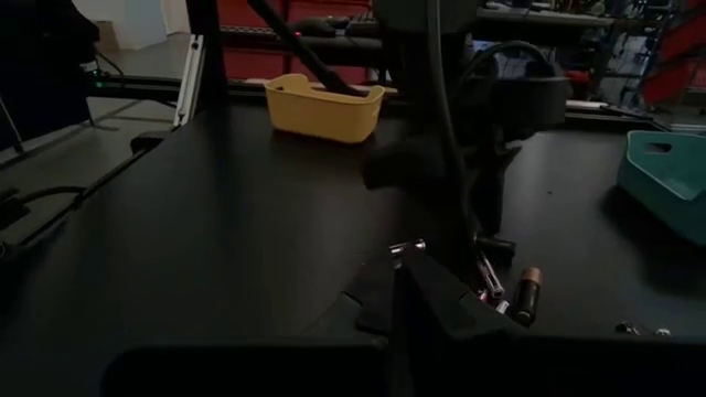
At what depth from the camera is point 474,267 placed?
0.928 feet

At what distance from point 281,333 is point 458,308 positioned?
0.179m

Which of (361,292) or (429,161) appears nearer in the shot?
(361,292)

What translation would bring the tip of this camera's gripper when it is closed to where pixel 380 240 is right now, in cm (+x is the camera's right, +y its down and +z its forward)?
(1.0, 1.6, 19.8)

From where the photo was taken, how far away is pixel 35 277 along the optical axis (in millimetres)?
252

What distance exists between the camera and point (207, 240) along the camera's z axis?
0.971 ft

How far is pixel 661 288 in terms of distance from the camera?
27.7cm

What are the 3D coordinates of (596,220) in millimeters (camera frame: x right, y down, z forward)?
(239, 19, 355)

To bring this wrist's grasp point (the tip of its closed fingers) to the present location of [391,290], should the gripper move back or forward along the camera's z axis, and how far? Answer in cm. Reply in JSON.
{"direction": "back", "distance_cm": 3.3}

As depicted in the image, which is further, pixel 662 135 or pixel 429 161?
pixel 662 135

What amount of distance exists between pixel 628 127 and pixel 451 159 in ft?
1.812

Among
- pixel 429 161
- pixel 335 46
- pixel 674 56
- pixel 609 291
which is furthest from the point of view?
pixel 674 56

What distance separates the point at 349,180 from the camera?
0.396 meters

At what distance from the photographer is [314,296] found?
25.1 cm

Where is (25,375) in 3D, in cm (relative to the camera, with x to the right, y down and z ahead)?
(-17.7, 9.4, 19.2)

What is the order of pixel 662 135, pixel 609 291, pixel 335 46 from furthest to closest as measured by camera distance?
pixel 335 46 > pixel 662 135 > pixel 609 291

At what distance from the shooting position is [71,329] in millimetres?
217

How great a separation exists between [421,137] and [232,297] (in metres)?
0.165

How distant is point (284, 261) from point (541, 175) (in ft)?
1.077

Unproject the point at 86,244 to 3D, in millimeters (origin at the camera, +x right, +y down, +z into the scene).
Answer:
(-215, 35, 285)

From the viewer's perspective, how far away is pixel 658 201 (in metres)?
0.348

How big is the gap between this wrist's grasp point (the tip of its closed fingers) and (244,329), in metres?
0.153

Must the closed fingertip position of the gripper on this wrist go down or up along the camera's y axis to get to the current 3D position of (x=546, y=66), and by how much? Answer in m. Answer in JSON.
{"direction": "up", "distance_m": 0.111}

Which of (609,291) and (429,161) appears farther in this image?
(609,291)

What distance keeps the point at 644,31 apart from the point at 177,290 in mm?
4665

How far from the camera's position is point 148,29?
158.47 inches

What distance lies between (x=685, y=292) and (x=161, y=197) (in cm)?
45.3
